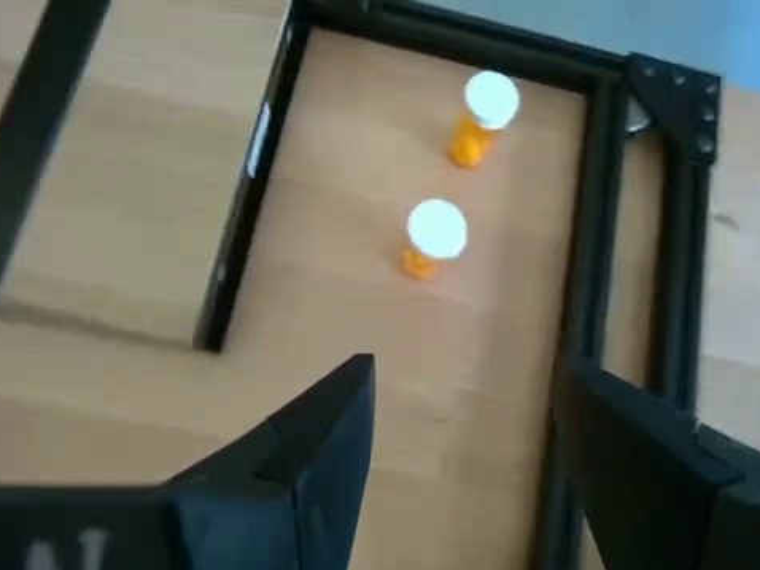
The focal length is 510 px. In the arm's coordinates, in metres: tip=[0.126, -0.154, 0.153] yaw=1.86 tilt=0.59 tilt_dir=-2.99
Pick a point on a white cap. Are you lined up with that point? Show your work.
White cap: pixel (438, 223)
Where the gripper would land: (412, 390)
Error right in the image ≈ 0.007 m
Error up in the image ≈ 0.073 m
Image right, in the arm's axes = (cos(yaw), sin(yaw)) = (cos(1.86), sin(1.86)) = (-0.285, 0.958)
Image up, in the arm's axes = (-sin(yaw), cos(yaw)) = (-0.958, -0.285)
Move = error right × image right + error up × image up = 0.007 × (-0.285, 0.958) + 0.073 × (-0.958, -0.285) = (-0.072, -0.014) m
Target = tip + move = (0.126, -0.154) + (-0.072, -0.014) = (0.054, -0.168) m
Length of the move = √((-0.072)² + (-0.014)²) = 0.073 m
Lined up (within 0.02 m)? 0.073 ≥ 0.02, so no
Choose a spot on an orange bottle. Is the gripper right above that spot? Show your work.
Orange bottle: pixel (490, 89)
Where the gripper would land: (412, 390)
Error right in the image ≈ 0.034 m
Error up in the image ≈ 0.143 m
Image right, in the arm's axes = (cos(yaw), sin(yaw)) = (cos(1.86), sin(1.86)) = (-0.285, 0.958)
Image up, in the arm's axes = (-sin(yaw), cos(yaw)) = (-0.958, -0.285)
Move = error right × image right + error up × image up = 0.034 × (-0.285, 0.958) + 0.143 × (-0.958, -0.285) = (-0.147, -0.008) m
Target = tip + move = (0.126, -0.154) + (-0.147, -0.008) = (-0.021, -0.162) m
Length of the move = √((-0.147)² + (-0.008)²) = 0.147 m
Lined up (within 0.02 m)? 0.147 ≥ 0.02, so no
